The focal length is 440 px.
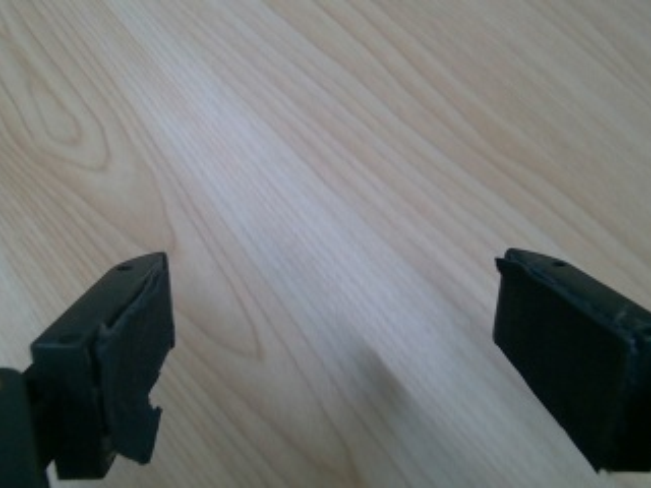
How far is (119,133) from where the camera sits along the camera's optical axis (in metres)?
0.14

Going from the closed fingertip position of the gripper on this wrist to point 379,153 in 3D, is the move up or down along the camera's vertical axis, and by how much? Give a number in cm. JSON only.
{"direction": "up", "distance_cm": 4.0}

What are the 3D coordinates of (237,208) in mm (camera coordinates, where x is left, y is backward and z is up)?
(29, -143, 12)

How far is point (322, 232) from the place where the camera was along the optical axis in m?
0.15

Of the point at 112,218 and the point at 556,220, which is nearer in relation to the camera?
the point at 112,218

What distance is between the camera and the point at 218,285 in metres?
0.13

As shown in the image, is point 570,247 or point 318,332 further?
point 570,247

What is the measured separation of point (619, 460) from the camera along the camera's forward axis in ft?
0.23

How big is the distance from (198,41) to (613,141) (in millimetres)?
179

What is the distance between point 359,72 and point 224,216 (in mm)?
86

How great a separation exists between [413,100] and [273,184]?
7.2cm

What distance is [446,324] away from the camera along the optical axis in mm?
144

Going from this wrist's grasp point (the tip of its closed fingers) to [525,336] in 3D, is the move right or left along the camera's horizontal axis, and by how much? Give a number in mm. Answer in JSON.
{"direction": "right", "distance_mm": 37}

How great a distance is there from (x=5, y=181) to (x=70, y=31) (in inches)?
2.61

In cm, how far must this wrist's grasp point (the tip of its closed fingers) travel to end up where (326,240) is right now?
3.4

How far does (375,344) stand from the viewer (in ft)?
0.45

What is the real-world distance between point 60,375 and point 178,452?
0.213 feet

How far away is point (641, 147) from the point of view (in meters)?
0.20

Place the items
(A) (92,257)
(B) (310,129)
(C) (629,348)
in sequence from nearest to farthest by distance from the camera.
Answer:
(C) (629,348) < (A) (92,257) < (B) (310,129)

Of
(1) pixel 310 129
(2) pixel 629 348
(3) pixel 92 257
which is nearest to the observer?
(2) pixel 629 348

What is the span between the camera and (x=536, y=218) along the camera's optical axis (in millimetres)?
170

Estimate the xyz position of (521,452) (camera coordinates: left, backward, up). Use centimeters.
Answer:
(-5.7, -13.3, -6.1)

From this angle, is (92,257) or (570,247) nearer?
(92,257)

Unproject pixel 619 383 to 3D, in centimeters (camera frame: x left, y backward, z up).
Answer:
(-4.2, -6.6, -2.0)

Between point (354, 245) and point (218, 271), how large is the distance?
45mm

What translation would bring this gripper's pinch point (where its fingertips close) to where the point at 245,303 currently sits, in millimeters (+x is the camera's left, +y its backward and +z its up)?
(26, -19, -12)

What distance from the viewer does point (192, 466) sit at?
11.1 cm
